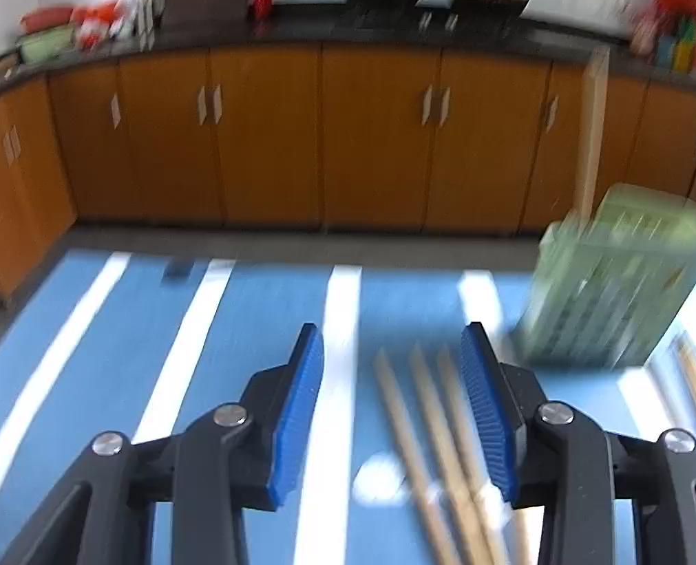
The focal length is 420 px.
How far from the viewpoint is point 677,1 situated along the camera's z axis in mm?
1119

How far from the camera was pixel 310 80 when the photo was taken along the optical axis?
1202mm

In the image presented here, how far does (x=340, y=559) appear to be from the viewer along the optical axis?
0.21m

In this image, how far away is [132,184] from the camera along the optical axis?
1471mm

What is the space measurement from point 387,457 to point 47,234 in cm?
170.8

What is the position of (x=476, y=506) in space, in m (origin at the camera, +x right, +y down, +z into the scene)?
(0.076, 0.145, 0.232)

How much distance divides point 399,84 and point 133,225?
1.23 m

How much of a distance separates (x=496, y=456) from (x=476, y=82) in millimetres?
1323

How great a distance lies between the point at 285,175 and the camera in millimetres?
1419

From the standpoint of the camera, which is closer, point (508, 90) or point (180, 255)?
point (508, 90)

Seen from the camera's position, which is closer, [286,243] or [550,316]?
[550,316]

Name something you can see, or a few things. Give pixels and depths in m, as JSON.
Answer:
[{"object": "dark counter", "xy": [325, 28], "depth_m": 1.215}, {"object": "green slotted utensil holder", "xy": [614, 285], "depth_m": 0.251}, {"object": "blue-and-white striped tablecloth", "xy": [231, 334], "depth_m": 0.351}]

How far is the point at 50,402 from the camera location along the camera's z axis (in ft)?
0.91

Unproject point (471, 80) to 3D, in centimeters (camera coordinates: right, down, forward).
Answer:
(37.8, -62.3, 116.4)

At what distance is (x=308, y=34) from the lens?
1.15m

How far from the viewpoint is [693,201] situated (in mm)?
1328

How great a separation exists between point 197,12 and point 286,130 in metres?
0.80

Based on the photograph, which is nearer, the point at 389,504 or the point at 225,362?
the point at 389,504
